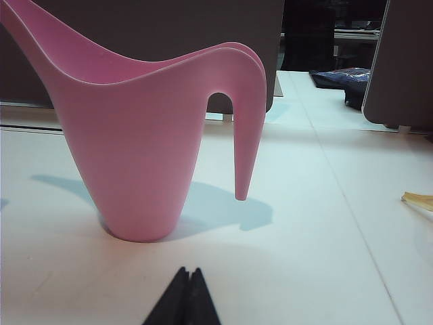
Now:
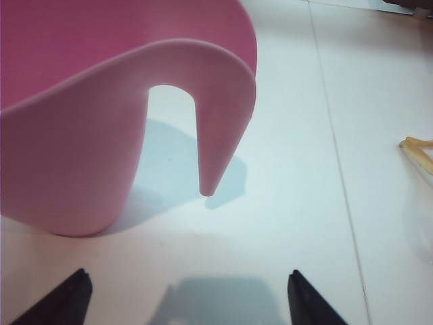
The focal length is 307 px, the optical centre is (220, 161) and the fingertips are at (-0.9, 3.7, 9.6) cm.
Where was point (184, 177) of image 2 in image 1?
[222, 211]
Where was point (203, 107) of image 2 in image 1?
[238, 102]
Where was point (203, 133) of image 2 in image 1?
[238, 124]
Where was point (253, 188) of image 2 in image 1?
[278, 220]
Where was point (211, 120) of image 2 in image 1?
[242, 111]
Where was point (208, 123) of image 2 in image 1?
[240, 113]
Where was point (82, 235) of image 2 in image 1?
[142, 240]
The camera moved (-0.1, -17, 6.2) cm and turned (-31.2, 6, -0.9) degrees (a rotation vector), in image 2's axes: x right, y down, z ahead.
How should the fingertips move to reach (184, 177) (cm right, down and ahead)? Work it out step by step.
In image 1: (222, 211)
Lens distortion: small
Without the rotation = (222, 211) rotated by (31.2, -6, 0.9) degrees = (189, 37)
Shift in y = 37 - 177 = -140 px
Pixels from centre = 37 - 161 = -124 px
Depth = (focal length × move down - pixels from centre × move ahead) / shift = (307 × (-17) - (-124) × 6.2) / (-140) = (-5219 - (-768.8)) / (-140) = -4450.2 / (-140) = 31.8 cm
Right of the camera = (x - centre x) × depth / focal length = (184 - 220) × 31.8 / 307 = -3.7 cm
Down from the camera = (y - centre y) × depth / focal length = (177 - 161) × 31.8 / 307 = 1.7 cm
Offset = (right, down, depth) - fingertips = (-3.7, 1.7, 31.8) - (-0.9, 3.7, 9.6) = (-2.8, -2.0, 22.2) cm
Would the fingertips close on that exact spot? no
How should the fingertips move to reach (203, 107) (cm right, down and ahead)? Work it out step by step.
In image 1: (238, 102)
Lens distortion: small
Without the rotation = (238, 102) rotated by (31.2, -6, 0.9) degrees = (208, -116)
Shift in y = -116 - 107 = -223 px
Pixels from centre = -116 - 161 = -277 px
Depth = (focal length × move down - pixels from centre × move ahead) / shift = (307 × (-17) - (-277) × 6.2) / (-223) = (-5219 - (-1717.4)) / (-223) = -3501.6 / (-223) = 15.7 cm
Right of the camera = (x - centre x) × depth / focal length = (203 - 220) × 15.7 / 307 = -0.9 cm
Down from the camera = (y - centre y) × depth / focal length = (107 - 161) × 15.7 / 307 = -2.8 cm
Offset = (right, down, depth) - fingertips = (-0.9, -2.8, 15.7) - (-0.9, 3.7, 9.6) = (0.0, -6.5, 6.1) cm
Would the fingertips close on that exact spot? no
